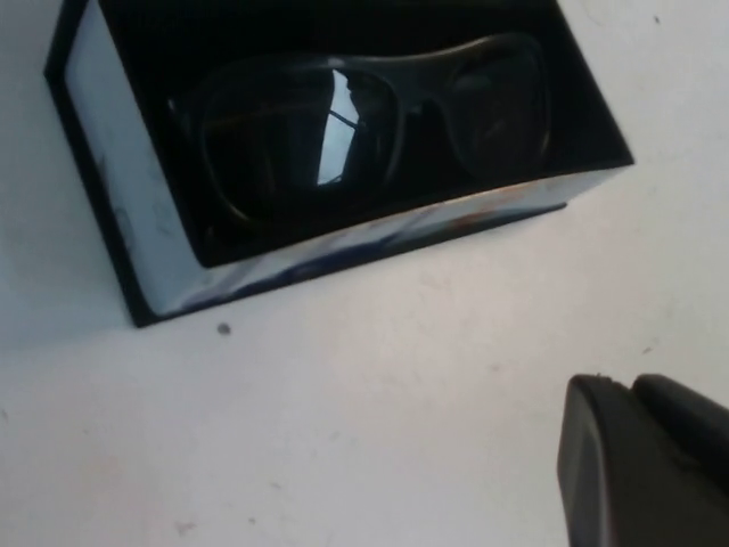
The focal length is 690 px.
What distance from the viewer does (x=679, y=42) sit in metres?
0.38

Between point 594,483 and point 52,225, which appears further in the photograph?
point 52,225

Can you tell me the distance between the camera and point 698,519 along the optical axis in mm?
68

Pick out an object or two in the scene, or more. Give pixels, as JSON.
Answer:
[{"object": "case", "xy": [342, 245]}, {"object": "glasses", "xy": [366, 124]}]

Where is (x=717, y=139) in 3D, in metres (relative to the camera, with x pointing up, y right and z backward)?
(0.076, 0.189, -0.368)

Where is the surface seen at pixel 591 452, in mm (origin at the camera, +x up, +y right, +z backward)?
(-21, 28, -85)

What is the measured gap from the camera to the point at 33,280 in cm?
18.9

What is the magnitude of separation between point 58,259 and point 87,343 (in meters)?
0.03

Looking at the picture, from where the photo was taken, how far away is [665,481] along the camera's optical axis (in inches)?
3.02

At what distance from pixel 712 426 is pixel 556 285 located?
7.28 inches

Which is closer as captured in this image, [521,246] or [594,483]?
[594,483]

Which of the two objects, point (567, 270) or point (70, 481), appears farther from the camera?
point (567, 270)

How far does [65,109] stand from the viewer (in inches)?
7.95

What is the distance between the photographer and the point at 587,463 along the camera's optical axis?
83 millimetres

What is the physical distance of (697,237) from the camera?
0.33 m

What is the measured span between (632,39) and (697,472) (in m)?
0.33

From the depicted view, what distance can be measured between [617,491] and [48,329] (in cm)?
15.5

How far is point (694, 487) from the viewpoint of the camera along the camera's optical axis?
0.08m
